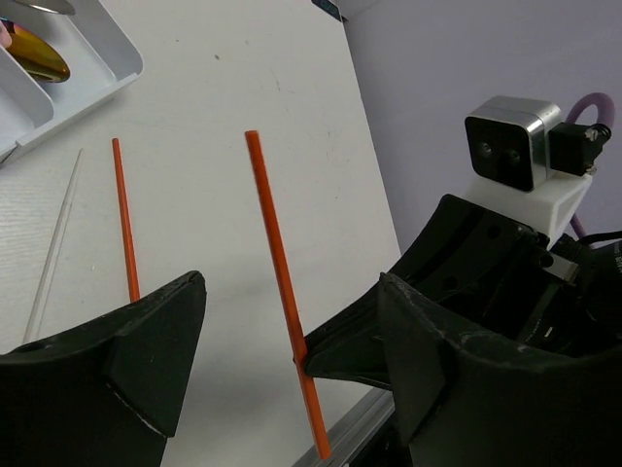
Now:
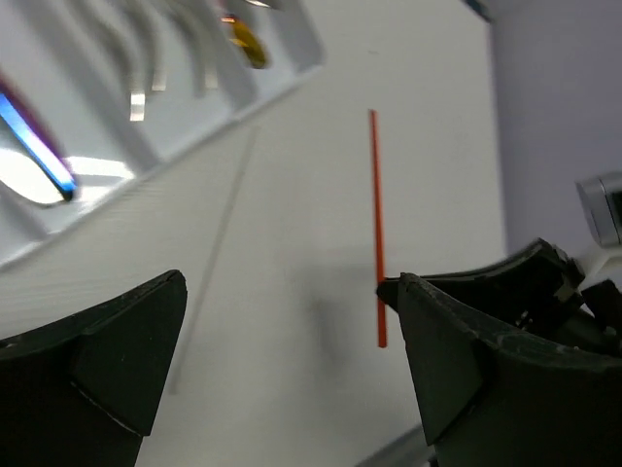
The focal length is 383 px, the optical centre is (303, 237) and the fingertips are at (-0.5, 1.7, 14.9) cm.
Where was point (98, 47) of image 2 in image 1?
out of view
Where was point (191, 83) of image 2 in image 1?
out of view
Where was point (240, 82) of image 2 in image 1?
[33, 96]
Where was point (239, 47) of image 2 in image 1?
[23, 58]
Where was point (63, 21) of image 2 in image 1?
out of view
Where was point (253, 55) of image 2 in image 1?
[43, 66]
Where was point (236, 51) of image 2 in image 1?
[19, 62]
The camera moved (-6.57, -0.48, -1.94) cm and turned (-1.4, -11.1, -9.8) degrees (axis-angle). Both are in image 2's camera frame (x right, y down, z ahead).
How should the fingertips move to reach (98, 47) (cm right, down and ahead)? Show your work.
Same point in image 1: out of view, so can't triangulate
Depth by eye ≈ 25.0 cm
Right of the camera ≈ -13.6 cm
Down from the camera ≈ -12.6 cm
Offset = (right, down, depth) - fingertips = (-13.6, -12.6, 25.0) - (-0.5, 1.7, 14.9) = (-13.1, -14.3, 10.1) cm
Is that point where the fingertips would close? no
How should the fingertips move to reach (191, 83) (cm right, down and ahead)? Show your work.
Same point in image 1: out of view, so can't triangulate
Depth by eye ≈ 30.1 cm
Right of the camera = (x - centre x) · depth / focal length = (191 - 303) · 30.1 / 383 = -8.8 cm
Down from the camera = (y - centre y) · depth / focal length = (83 - 237) · 30.1 / 383 = -12.1 cm
Offset = (right, down, depth) - fingertips = (-8.8, -12.1, 30.1) - (-0.5, 1.7, 14.9) = (-8.3, -13.8, 15.2) cm
Is that point where the fingertips would close? no
